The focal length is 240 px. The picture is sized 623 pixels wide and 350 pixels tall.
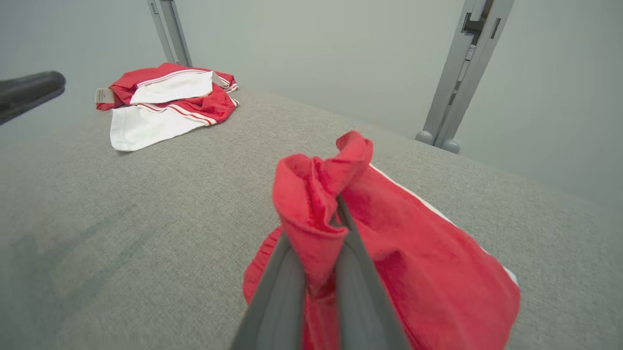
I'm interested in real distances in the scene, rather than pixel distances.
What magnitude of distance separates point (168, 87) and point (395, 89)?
0.50 meters

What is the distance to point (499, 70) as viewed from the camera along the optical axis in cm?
46.5

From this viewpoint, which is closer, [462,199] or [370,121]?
[462,199]

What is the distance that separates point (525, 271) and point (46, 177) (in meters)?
0.52

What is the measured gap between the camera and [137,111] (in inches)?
14.42

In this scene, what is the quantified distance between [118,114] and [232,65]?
0.65 m

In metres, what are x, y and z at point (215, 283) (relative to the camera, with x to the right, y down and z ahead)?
(-0.074, 0.086, 0.187)

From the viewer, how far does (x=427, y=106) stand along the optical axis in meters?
0.58

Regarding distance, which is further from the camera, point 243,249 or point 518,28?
point 518,28

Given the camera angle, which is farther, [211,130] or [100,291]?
[211,130]

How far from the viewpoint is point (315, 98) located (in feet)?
2.48

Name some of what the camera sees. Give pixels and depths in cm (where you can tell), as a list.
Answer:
- grey fabric counter (146, 218): 23.5 cm
- red garment (413, 272)

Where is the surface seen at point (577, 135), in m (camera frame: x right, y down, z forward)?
(0.514, -0.073, 0.444)

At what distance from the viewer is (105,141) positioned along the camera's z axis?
0.34 meters

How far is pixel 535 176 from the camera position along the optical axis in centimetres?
52.3

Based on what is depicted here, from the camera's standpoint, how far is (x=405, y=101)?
603 mm

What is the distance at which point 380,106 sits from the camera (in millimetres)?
648

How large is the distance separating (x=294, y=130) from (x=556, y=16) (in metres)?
0.48
